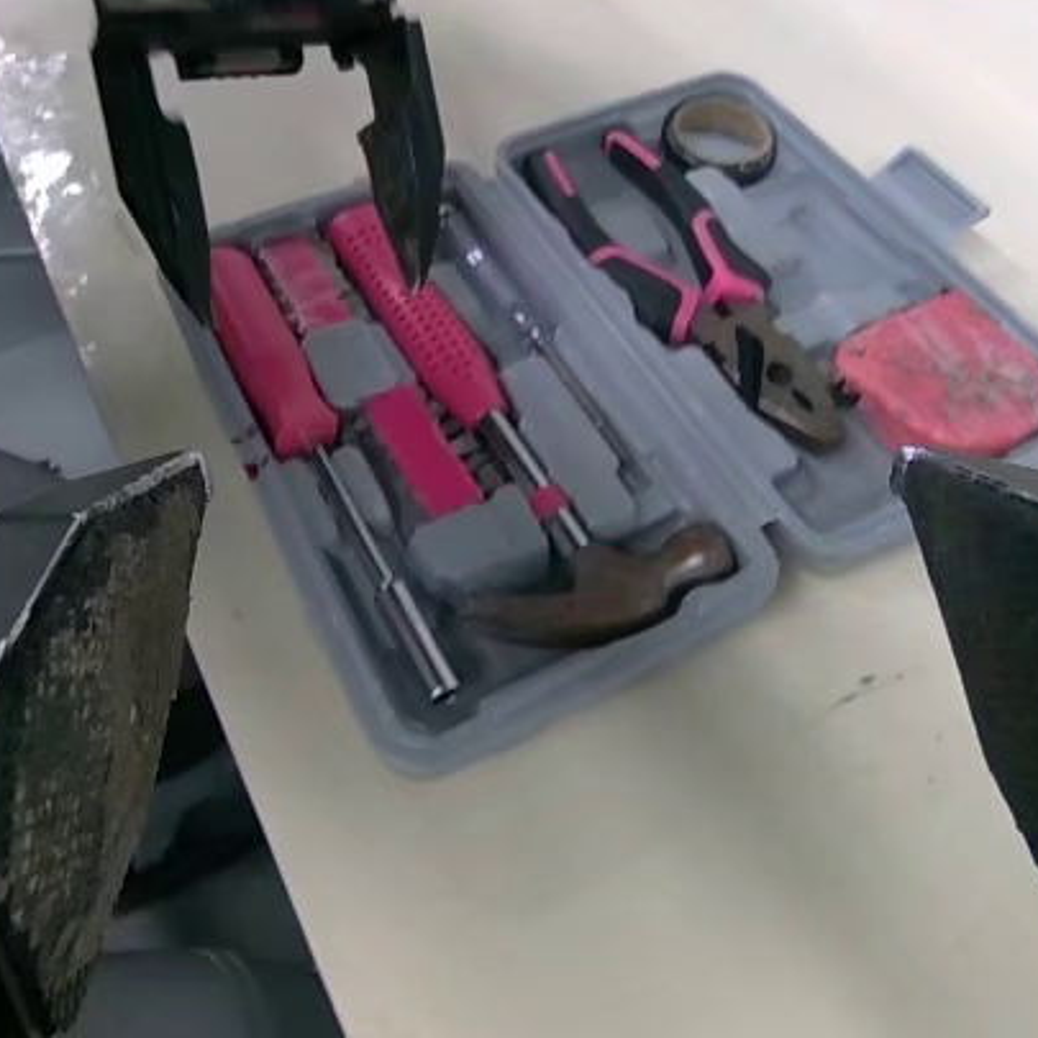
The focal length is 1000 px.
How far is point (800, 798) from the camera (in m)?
0.25
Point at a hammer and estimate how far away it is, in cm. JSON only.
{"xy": [601, 593], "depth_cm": 26.5}
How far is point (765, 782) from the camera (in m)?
0.25
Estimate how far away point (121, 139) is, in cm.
25.3
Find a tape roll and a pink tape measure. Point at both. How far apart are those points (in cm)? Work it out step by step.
Tape roll: at (729, 134), depth ≈ 38.2 cm
Pink tape measure: at (944, 370), depth ≈ 30.8 cm
Offset in the image plane ≈ 10.6 cm
Depth offset = 38.2 − 30.8 = 7.4 cm
Distance = √(offset in the image plane² + depth offset²) = √(10.6² + 7.4²) = 12.9 cm
